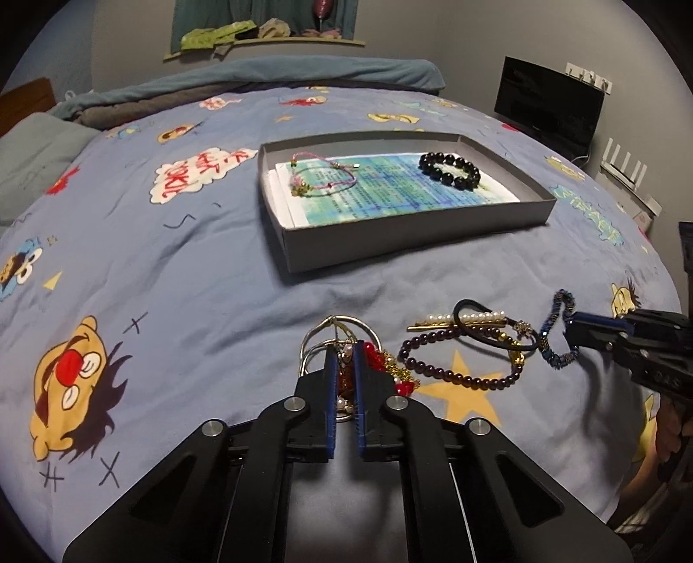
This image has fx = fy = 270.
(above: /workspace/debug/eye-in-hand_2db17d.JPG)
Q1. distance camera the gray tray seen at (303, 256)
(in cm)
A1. 16.5 cm

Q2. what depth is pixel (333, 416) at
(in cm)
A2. 7.7 cm

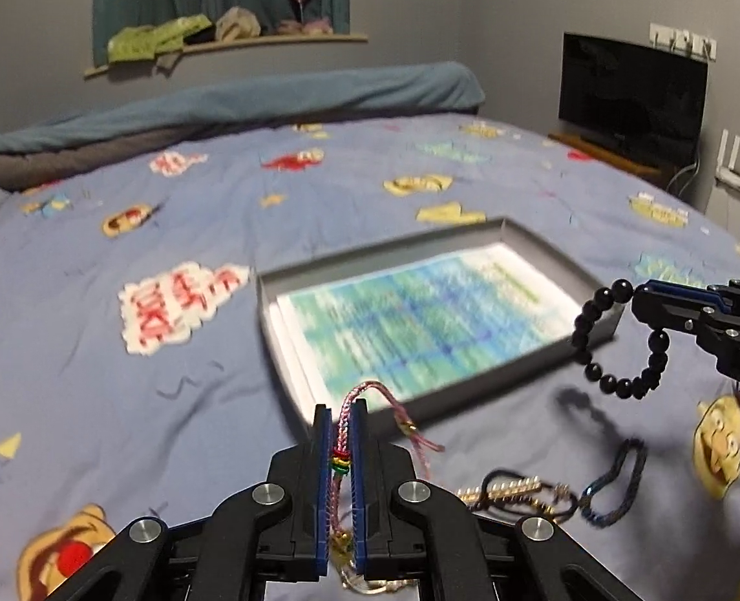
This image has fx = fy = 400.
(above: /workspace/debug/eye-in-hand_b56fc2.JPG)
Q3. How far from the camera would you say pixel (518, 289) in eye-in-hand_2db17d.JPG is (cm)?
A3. 17.3 cm

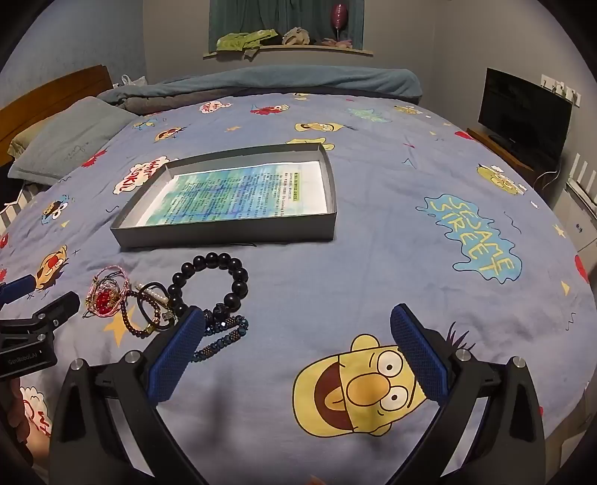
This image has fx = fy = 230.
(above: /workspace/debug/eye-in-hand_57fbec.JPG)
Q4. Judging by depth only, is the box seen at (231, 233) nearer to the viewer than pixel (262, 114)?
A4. yes

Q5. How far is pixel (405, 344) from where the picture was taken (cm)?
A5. 8.7 cm

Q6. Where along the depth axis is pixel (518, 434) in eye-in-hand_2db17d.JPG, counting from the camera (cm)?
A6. 10.5 cm

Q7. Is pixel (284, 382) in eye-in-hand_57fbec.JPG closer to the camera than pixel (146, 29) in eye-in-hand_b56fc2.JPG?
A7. yes

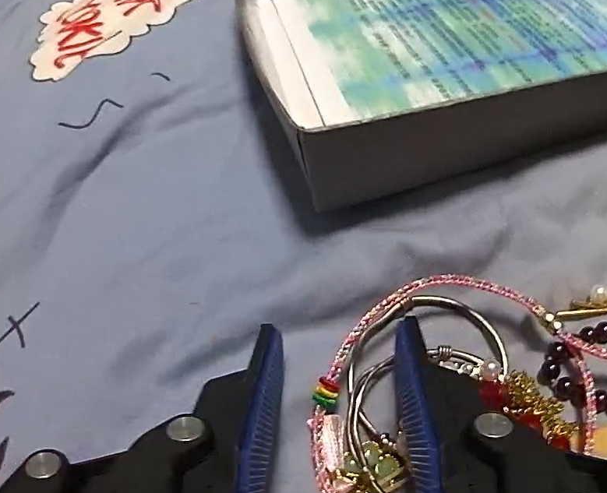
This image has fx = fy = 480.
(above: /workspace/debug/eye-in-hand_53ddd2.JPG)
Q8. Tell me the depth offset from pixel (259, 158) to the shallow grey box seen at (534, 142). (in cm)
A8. -3.2 cm

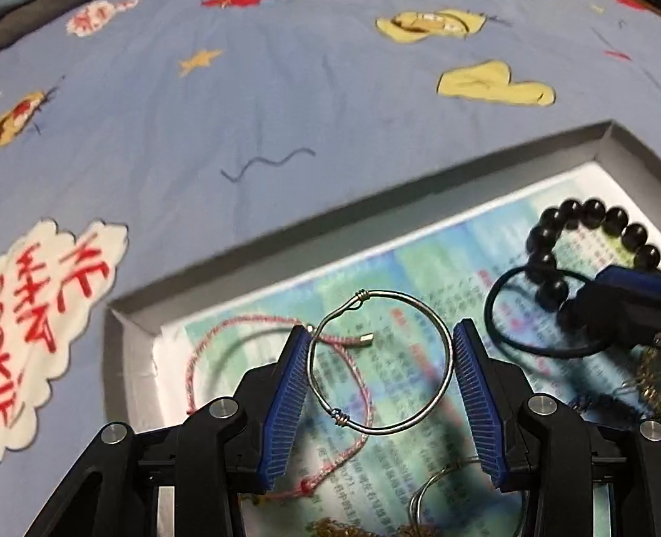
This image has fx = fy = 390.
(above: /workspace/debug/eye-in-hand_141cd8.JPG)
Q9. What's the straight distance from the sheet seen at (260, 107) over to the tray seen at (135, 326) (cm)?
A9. 17.9 cm

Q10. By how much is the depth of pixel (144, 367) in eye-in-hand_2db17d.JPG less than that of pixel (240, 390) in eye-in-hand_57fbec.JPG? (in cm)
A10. 2.7 cm

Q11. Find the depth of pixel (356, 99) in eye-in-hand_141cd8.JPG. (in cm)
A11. 25.6 cm

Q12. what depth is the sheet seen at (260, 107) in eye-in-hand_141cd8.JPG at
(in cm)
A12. 26.1 cm

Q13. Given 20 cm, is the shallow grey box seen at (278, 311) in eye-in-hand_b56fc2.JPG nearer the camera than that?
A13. no

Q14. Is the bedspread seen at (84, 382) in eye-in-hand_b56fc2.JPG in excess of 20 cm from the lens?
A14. yes

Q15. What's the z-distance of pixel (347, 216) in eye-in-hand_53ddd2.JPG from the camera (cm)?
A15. 15.8 cm

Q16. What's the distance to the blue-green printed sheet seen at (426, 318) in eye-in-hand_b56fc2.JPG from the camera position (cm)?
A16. 36.0 cm

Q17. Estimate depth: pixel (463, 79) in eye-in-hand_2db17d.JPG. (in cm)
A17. 148.0 cm

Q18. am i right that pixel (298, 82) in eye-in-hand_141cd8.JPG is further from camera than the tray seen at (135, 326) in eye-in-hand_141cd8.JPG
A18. yes

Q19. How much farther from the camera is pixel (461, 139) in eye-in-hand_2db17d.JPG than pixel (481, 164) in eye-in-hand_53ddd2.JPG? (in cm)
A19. 18.0 cm

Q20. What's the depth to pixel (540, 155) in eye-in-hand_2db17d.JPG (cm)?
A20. 50.9 cm

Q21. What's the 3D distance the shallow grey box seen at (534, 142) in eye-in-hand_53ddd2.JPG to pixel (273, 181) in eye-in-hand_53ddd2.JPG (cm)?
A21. 9.6 cm

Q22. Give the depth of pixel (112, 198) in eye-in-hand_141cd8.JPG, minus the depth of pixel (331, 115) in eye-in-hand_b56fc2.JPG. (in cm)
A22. -88.3 cm

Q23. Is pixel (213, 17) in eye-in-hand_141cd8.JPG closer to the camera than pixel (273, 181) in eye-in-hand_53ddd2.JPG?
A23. no

